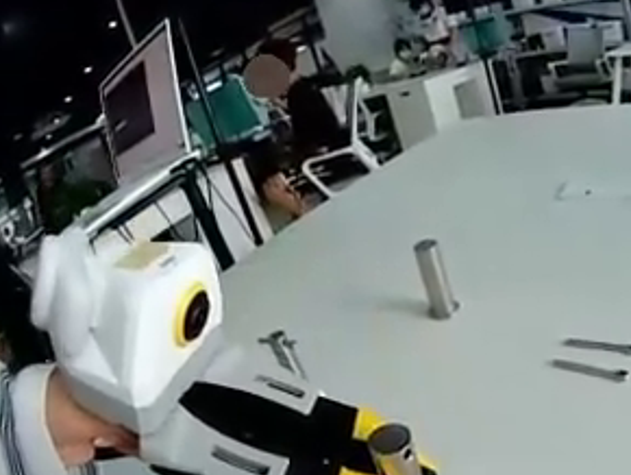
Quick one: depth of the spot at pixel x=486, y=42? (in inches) 147.8 in
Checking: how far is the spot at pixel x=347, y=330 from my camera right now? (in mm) 411 mm
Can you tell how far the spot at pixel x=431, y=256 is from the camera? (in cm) 35.1 cm
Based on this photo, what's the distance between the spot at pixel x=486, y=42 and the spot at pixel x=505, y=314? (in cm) 411.9 cm
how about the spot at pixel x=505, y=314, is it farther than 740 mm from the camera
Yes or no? No
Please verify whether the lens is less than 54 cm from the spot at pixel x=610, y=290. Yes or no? Yes
